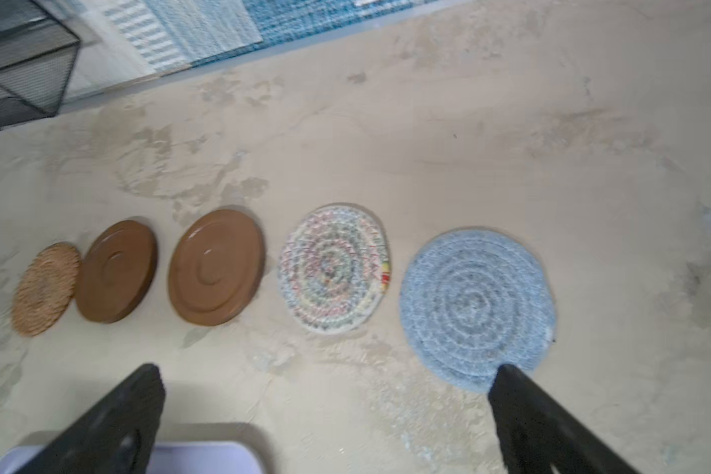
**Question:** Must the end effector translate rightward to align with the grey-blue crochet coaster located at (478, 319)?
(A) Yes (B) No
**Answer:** (A)

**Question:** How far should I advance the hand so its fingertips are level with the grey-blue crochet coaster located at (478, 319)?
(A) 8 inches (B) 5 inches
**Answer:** (B)

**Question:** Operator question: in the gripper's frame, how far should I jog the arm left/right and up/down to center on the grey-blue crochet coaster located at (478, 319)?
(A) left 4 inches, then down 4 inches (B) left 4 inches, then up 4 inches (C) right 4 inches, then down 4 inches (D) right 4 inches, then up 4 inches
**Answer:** (C)

